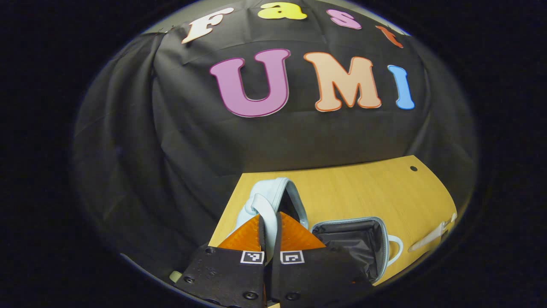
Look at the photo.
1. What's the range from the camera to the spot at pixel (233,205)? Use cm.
About 52.8 cm from the camera.
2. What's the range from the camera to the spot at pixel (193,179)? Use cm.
About 71.6 cm from the camera.
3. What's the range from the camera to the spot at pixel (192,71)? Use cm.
About 39.1 cm from the camera.
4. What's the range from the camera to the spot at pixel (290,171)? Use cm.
About 68.7 cm from the camera.
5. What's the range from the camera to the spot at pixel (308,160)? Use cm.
About 64.9 cm from the camera.
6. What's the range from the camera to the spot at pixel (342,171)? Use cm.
About 61.1 cm from the camera.
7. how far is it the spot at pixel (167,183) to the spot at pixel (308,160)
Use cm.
About 77.6 cm apart.
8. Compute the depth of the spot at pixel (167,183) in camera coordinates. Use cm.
About 58.5 cm from the camera.
